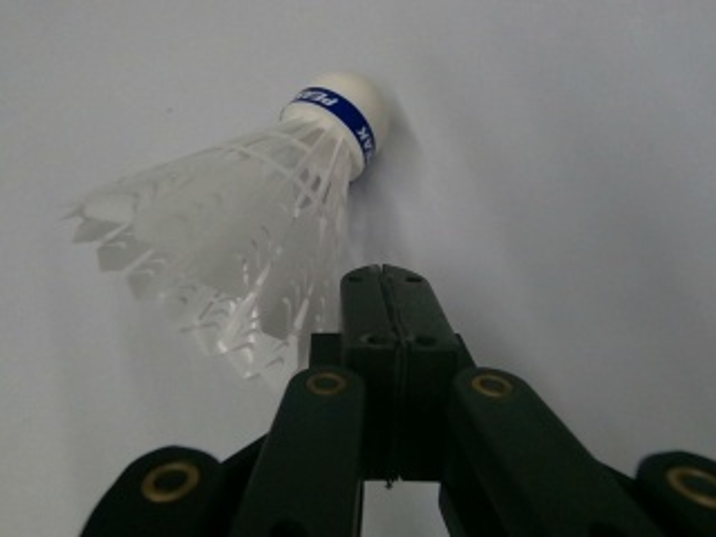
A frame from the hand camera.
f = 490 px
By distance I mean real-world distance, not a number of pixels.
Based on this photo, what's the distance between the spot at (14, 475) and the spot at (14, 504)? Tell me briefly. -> Best guess: 0.8 centimetres.
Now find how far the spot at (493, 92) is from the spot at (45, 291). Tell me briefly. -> Straight line: 15.8 centimetres.
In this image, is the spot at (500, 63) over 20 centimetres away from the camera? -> no
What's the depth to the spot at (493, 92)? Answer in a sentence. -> That's 15.0 centimetres.
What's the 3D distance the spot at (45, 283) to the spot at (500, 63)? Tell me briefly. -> About 16.3 centimetres apart.
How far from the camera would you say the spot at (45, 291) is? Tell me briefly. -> 15.6 centimetres or so.
